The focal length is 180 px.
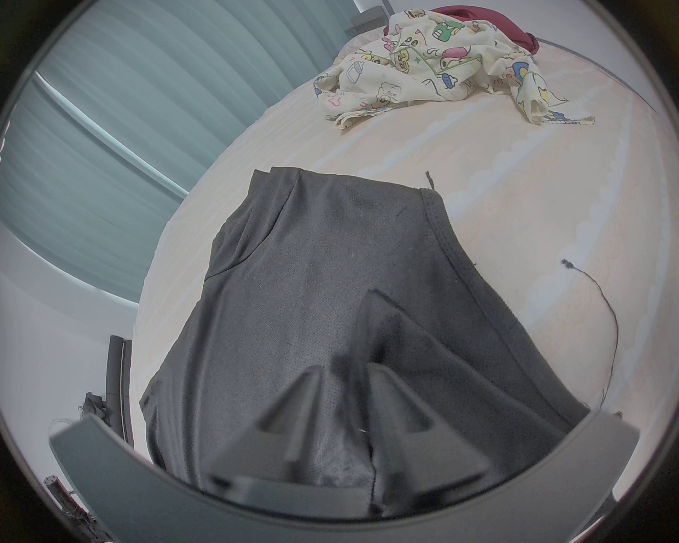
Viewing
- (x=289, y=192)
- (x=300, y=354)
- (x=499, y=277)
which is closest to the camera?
(x=499, y=277)

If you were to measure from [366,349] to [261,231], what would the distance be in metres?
0.149

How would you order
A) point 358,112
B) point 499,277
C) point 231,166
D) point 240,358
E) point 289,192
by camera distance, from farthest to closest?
point 231,166
point 358,112
point 289,192
point 240,358
point 499,277

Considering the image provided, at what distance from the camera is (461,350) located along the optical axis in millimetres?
73

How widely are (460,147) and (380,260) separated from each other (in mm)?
125

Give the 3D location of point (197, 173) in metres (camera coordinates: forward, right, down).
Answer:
(1.005, -1.013, -0.704)

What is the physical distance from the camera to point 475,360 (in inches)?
2.69

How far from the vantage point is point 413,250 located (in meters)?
0.100

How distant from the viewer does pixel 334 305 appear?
11.3cm

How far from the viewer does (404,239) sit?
104mm

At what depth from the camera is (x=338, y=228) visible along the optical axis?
0.422ft

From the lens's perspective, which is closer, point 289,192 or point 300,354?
point 300,354

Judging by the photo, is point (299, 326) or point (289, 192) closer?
point (299, 326)

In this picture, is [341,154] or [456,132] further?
[341,154]

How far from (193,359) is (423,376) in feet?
0.742

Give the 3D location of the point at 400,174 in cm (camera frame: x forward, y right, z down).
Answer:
(13.5, 5.0, -7.9)

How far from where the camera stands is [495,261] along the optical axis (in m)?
0.082

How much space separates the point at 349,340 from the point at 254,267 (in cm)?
11.6

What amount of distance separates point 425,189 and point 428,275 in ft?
0.188

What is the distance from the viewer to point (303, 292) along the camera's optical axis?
126 millimetres

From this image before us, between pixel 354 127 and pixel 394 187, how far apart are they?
15.2 cm

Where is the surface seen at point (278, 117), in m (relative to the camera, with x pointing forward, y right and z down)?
(0.473, -0.198, -0.506)

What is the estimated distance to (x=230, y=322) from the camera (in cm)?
15.7
